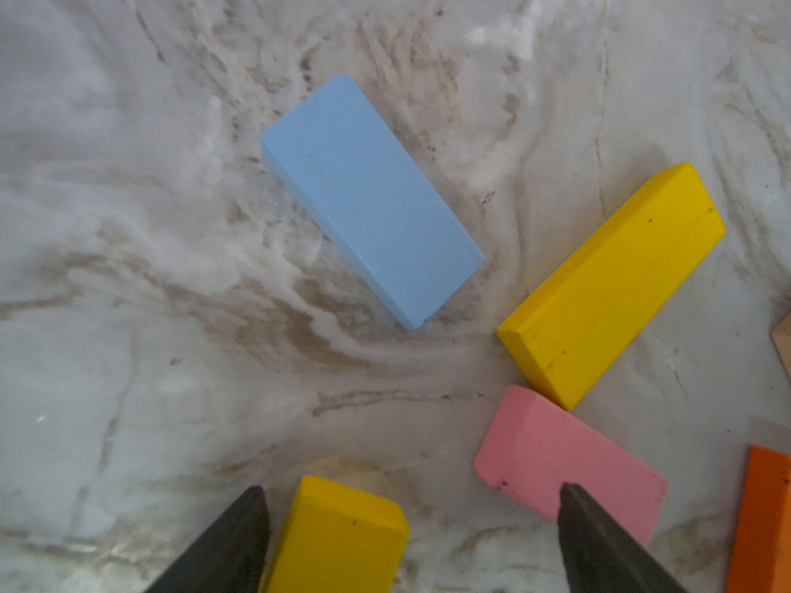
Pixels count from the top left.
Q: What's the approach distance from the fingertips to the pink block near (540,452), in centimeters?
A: 1.3 cm from the fingertips.
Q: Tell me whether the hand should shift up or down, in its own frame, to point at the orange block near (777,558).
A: For pointing at the orange block near (777,558), the required vertical shift in the gripper's frame is down.
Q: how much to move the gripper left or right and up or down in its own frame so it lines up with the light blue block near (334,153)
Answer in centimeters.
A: Aligning the claw with the light blue block near (334,153) in the gripper's frame takes 2.1 cm left and 7.7 cm up.
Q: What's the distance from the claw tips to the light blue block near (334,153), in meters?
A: About 0.087 m from the light blue block near (334,153).
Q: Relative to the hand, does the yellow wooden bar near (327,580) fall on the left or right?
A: It's left for the yellow wooden bar near (327,580).
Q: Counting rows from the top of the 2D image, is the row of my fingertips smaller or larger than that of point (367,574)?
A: The row number is smaller for the fingertips.
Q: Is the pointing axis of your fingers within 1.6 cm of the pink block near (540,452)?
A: No.
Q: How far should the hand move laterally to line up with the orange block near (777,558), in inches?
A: From here, 5.3 in right.
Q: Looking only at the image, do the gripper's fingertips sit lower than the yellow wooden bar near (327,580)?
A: No.
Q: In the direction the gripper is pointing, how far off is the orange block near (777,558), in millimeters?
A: 19 mm along the approach axis.
